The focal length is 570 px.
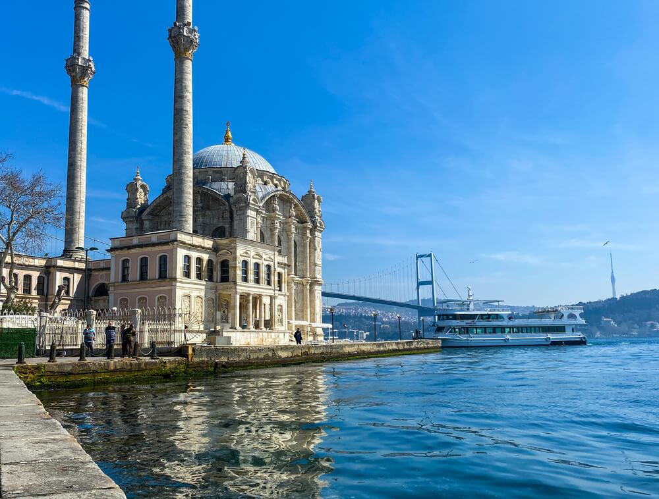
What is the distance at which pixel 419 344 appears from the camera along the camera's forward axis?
45125 millimetres

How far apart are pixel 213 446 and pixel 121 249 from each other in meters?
25.8

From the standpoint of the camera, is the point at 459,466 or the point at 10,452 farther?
the point at 459,466

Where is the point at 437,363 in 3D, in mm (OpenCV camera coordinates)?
(5764, 6079, 30172)

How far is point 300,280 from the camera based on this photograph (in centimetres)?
4594

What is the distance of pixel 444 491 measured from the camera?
242 inches

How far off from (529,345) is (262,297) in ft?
113

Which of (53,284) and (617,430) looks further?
(53,284)

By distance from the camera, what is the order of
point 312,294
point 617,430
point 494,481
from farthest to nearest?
1. point 312,294
2. point 617,430
3. point 494,481

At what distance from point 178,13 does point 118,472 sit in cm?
3329

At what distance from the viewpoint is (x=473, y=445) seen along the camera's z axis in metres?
8.49

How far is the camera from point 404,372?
22.8m

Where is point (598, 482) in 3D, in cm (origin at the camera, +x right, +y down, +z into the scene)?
(310, 269, 654)

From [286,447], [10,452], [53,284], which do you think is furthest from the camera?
[53,284]

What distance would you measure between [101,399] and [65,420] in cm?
355

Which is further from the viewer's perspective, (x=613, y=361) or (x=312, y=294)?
(x=312, y=294)

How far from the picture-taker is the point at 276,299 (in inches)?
1410

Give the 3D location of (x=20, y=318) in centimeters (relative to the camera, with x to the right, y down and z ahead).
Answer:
(-1130, 254, 2072)

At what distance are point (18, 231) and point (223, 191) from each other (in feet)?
64.3

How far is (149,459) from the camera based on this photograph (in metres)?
7.32

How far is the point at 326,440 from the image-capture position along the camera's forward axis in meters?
8.76

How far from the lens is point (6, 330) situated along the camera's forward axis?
18.7 metres

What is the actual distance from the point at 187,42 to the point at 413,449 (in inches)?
1220
